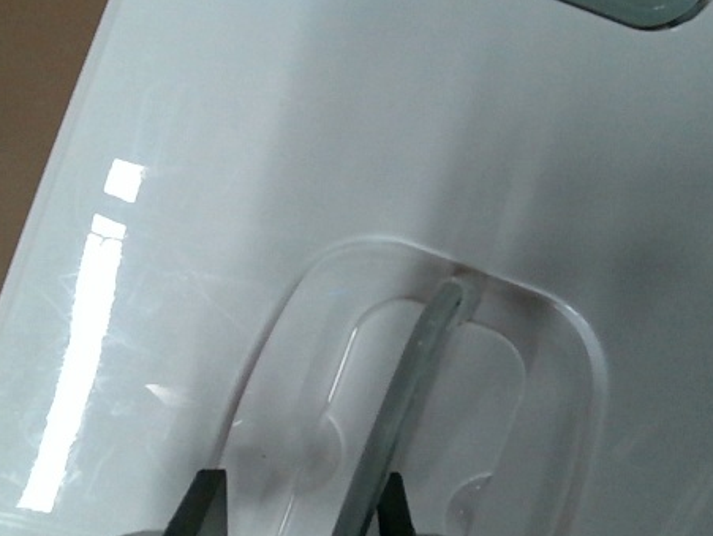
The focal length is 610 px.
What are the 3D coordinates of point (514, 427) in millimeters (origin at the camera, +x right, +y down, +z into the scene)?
(43, 44, 169)

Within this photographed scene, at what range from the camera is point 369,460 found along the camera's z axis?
0.515 ft

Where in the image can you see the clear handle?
(400, 396)

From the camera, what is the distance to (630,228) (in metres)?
0.169

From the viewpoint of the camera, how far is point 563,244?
0.552 feet

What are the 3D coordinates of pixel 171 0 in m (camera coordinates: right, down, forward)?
(-0.050, -0.072, 0.163)

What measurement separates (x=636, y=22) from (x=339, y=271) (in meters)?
0.104

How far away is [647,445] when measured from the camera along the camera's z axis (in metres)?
0.171

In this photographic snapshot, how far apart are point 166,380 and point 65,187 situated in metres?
0.059

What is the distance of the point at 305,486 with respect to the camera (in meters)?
0.168

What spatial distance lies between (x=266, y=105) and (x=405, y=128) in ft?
0.125

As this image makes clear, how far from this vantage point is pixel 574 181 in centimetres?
16.8

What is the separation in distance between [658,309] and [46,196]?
17.0 centimetres

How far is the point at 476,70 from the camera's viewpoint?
0.166 meters

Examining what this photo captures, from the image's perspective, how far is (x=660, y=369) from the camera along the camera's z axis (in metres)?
0.170
